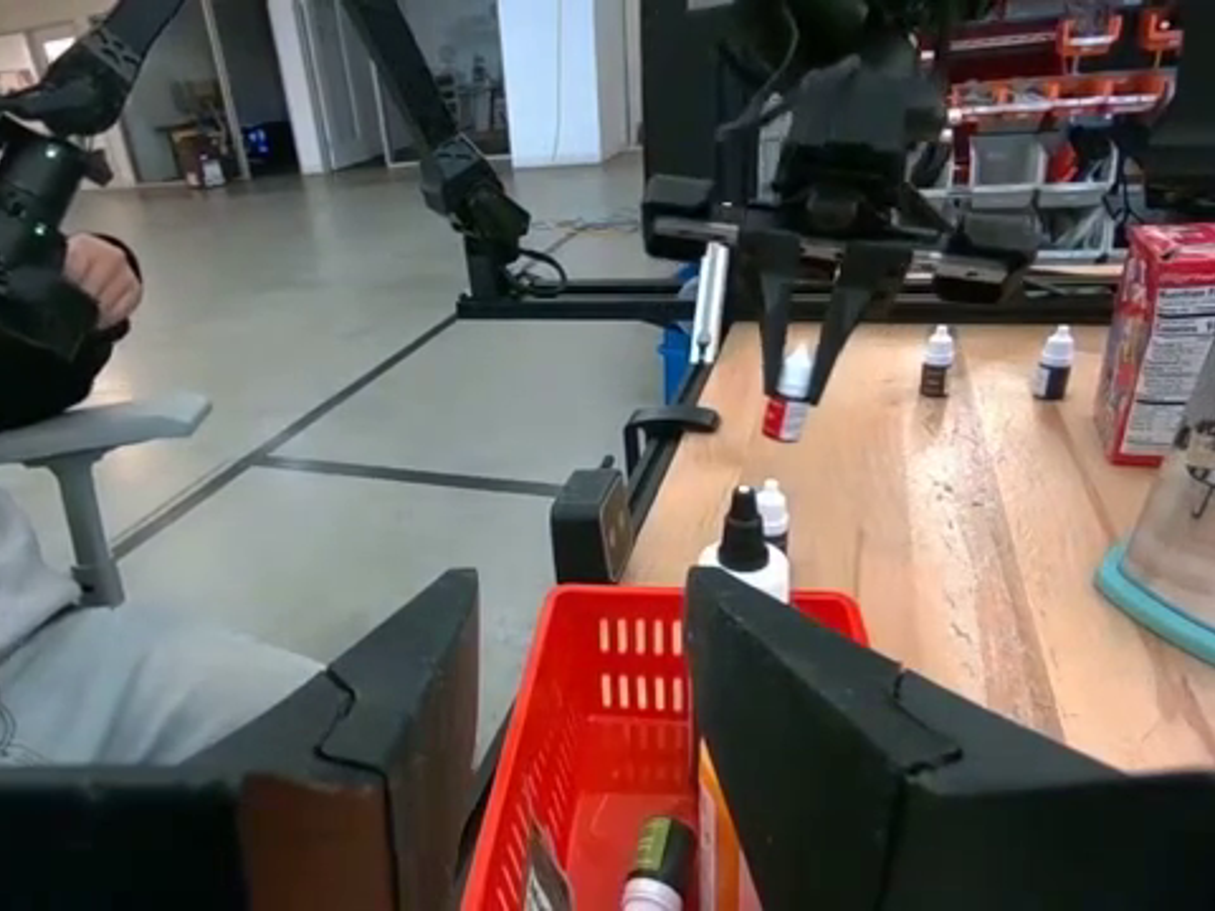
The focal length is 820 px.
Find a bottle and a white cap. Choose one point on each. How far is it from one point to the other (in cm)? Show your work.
Bottle: at (1049, 383), depth ≈ 54.6 cm
White cap: at (796, 368), depth ≈ 39.3 cm
Offset across the image ≈ 22.7 cm
Depth offset = 54.6 - 39.3 = 15.3 cm
Total distance = √(offset across the image² + depth offset²) = √(22.7² + 15.3²) = 27.4 cm
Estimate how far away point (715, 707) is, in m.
0.093
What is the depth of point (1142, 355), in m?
0.438
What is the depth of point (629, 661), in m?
0.321
